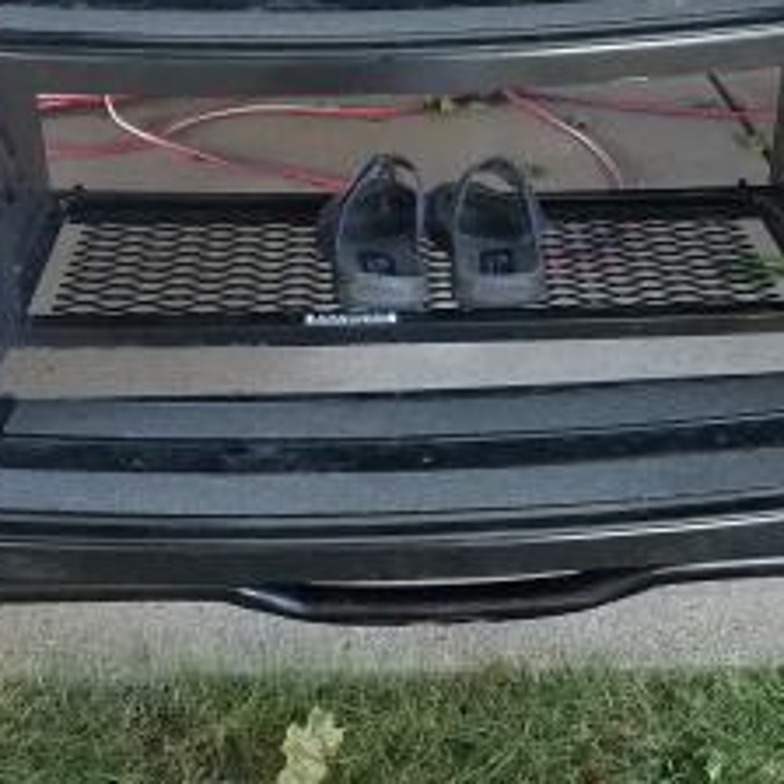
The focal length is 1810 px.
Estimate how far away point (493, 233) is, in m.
2.541
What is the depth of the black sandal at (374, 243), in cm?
251.7
